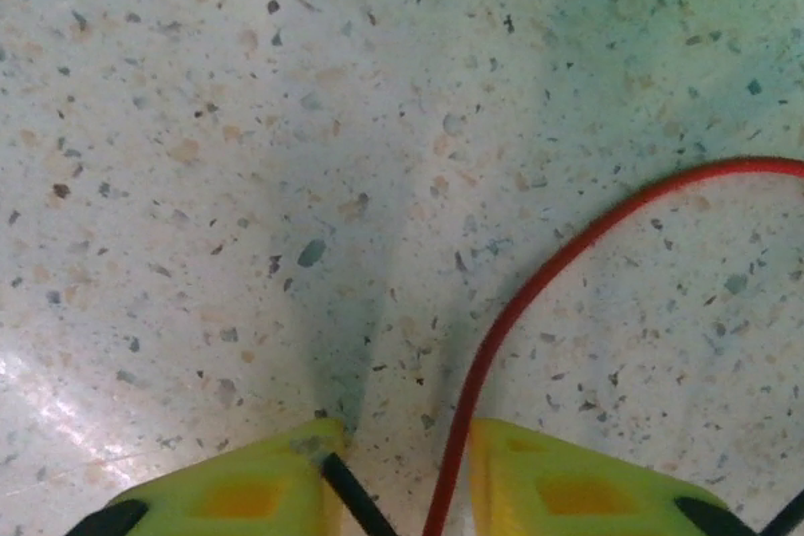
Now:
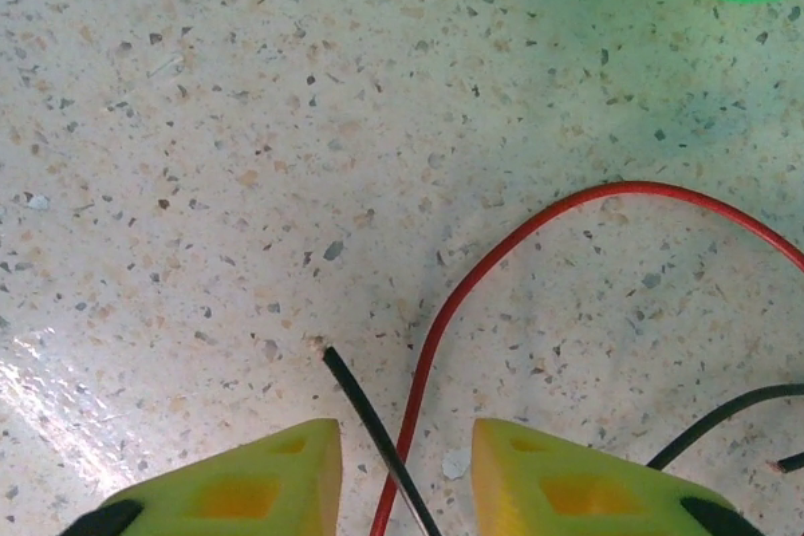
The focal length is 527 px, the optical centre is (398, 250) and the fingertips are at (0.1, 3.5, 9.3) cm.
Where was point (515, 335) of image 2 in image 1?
[559, 361]
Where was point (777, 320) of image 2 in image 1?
out of view
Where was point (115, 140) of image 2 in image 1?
out of view
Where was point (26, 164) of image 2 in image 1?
out of view
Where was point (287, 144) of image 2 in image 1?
[241, 101]
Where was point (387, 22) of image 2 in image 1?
out of view
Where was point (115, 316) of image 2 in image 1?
out of view
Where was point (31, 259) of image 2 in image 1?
out of view
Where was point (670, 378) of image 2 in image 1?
[755, 409]
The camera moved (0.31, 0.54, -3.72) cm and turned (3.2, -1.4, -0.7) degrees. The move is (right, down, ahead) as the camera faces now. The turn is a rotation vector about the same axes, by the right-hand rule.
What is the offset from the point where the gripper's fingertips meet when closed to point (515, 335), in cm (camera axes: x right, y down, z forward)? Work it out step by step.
In image 1: (559, 361)
Lens distortion: small
Corrected for the turn = (559, 361) rotated by (-3.2, 1.4, 0.7) degrees = (574, 395)
Shift in y = 395 - 335 = 60 px
Pixels from centre = 395 - 250 = 145 px
Depth = (focal length * move down - pixels from centre * move ahead) / shift = (527 * 0.54 - 145 * (-3.72)) / 60 = (284.58 - (-539.4)) / 60 = 823.98 / 60 = 13.7 cm
Right of the camera = (x - centre x) * depth / focal length = (515 - 398) * 13.7 / 527 = 3.0 cm
Down from the camera = (y - centre y) * depth / focal length = (335 - 250) * 13.7 / 527 = 2.2 cm
From the fingertips = (right, down, depth) - fingertips = (3.0, 2.2, 13.7) - (0.1, 3.5, 9.3) = (2.9, -1.3, 4.4) cm
Between the fingers? no
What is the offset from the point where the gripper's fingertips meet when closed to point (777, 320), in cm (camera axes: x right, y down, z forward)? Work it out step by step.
In image 1: out of view, so can't triangulate
Depth by eye: about 14.6 cm
Right of the camera: about 10.7 cm
Down from the camera: about 2.0 cm
From the fingertips = (right, down, depth) - fingertips = (10.7, 2.0, 14.6) - (0.1, 3.5, 9.3) = (10.6, -1.5, 5.3) cm
Between the fingers? no
